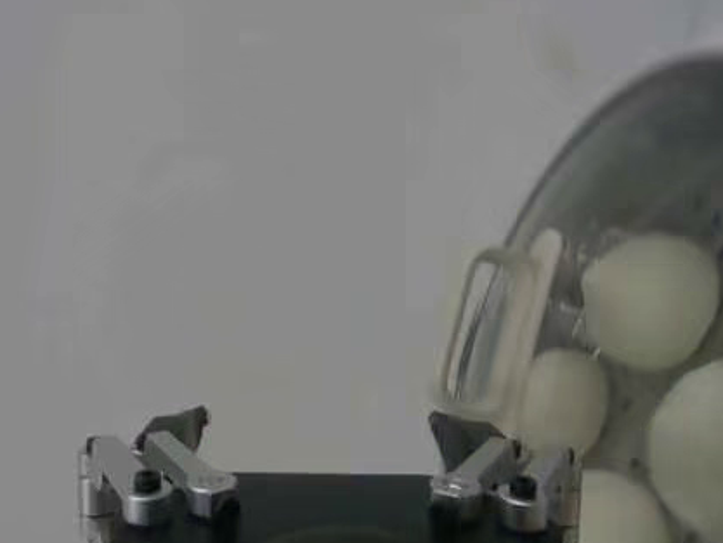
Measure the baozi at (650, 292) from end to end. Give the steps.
True span ≈ 7.8 cm
Opposite edges: (650, 235), (650, 370)
Apparent span = 370 - 235 = 135 px
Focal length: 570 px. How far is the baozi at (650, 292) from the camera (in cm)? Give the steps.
Depth = focal length × true span / apparent span = 570 × 7.8 / 135 = 32.9 cm
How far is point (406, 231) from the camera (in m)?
0.608
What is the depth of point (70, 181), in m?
0.606
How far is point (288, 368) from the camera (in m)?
0.597
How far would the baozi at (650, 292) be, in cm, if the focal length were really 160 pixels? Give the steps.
Depth = focal length × true span / apparent span = 160 × 7.8 / 135 = 9.2 cm
